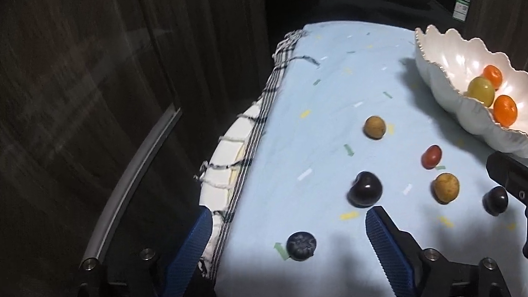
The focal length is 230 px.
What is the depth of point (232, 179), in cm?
20.1
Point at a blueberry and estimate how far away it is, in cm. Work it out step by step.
Location: (301, 245)
Endpoints: (285, 246), (316, 246)
Size in pixels = 316 - 285 = 31 px
Physical size: about 2.1 cm
Distance from the camera = focal length * physical size / size in pixels = 230 * 2.1 / 31 = 15.6 cm
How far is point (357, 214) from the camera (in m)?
0.172
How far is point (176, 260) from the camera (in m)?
0.067
